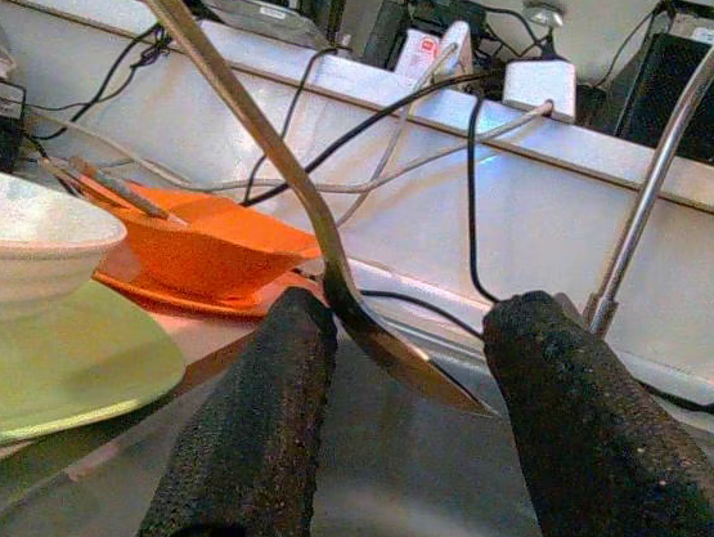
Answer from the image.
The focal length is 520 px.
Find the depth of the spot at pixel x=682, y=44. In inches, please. The depth is 22 in.
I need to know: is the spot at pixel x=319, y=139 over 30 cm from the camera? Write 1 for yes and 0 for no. 1
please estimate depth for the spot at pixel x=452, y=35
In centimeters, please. It's 53 cm away.
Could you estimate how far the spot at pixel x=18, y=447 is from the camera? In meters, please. About 0.18 m.
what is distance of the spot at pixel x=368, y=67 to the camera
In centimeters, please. The depth is 53 cm.
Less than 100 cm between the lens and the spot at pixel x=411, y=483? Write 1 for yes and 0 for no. 1
